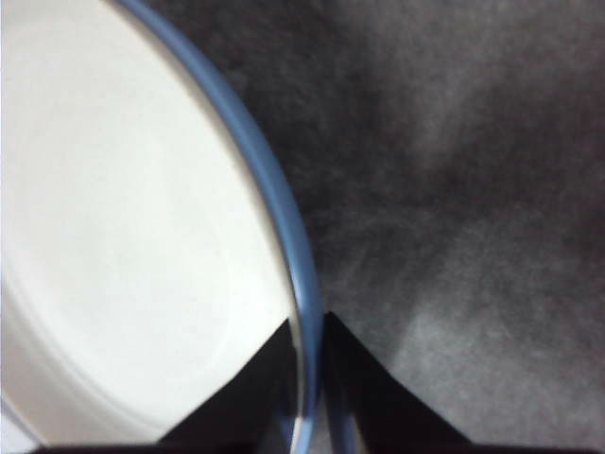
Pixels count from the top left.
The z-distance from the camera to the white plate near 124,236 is seven inches.
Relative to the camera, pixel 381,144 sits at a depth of five inches.
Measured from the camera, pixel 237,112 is four inches away.
